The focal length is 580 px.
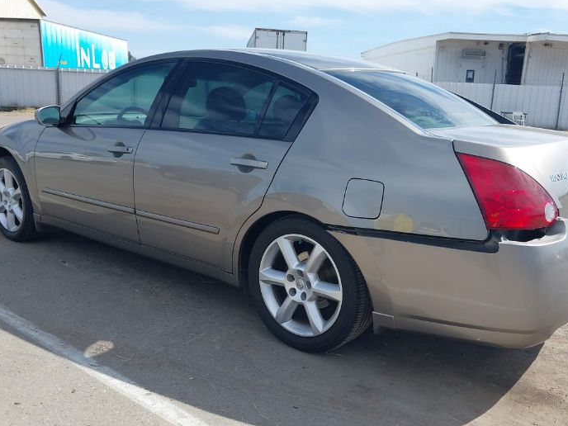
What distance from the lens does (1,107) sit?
1012 inches

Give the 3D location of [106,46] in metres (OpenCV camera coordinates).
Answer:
(-10.75, -10.10, 35.59)

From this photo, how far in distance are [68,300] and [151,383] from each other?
4.32 ft

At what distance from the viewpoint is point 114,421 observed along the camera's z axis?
2586mm

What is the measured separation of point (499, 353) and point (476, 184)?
4.34 feet

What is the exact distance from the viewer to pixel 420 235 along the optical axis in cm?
275

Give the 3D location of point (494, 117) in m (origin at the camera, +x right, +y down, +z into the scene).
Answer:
(1.50, -0.68, 4.11)

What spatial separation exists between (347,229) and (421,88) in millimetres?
1399

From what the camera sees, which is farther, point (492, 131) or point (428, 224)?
point (492, 131)

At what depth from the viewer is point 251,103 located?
3.56 m

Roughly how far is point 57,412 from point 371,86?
7.90 feet

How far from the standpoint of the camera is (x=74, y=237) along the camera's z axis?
215 inches

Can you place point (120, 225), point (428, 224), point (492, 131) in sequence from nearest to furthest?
point (428, 224) → point (492, 131) → point (120, 225)

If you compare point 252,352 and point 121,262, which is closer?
point 252,352

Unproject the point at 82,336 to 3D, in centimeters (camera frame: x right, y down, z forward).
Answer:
(-119, 73, 341)

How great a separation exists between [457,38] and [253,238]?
27.8m

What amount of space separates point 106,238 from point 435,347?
2.51 meters

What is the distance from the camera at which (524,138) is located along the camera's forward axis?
120 inches

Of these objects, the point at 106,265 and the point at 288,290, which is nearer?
the point at 288,290

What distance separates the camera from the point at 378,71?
391 centimetres

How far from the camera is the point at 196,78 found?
390cm

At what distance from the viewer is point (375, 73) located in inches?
149

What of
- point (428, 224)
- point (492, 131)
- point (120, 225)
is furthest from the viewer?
point (120, 225)
